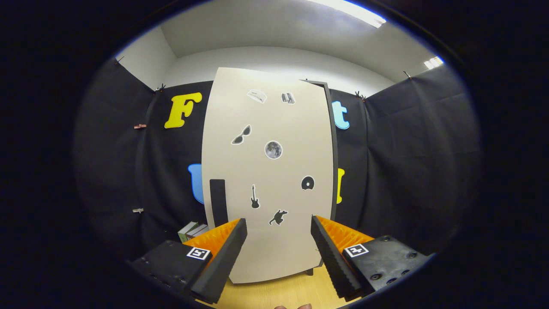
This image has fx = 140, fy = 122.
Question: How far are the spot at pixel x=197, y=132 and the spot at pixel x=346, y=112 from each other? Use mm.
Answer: They're about 1228 millimetres apart.

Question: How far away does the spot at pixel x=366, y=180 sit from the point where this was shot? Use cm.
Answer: 114.0 centimetres from the camera.

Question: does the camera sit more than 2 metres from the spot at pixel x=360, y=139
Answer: No.

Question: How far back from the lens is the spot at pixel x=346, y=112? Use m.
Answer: About 1.119 metres from the camera.

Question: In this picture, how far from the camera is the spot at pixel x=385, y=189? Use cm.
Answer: The camera is 92.6 centimetres from the spot at pixel x=385, y=189.

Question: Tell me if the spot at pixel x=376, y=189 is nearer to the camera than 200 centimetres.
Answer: Yes.

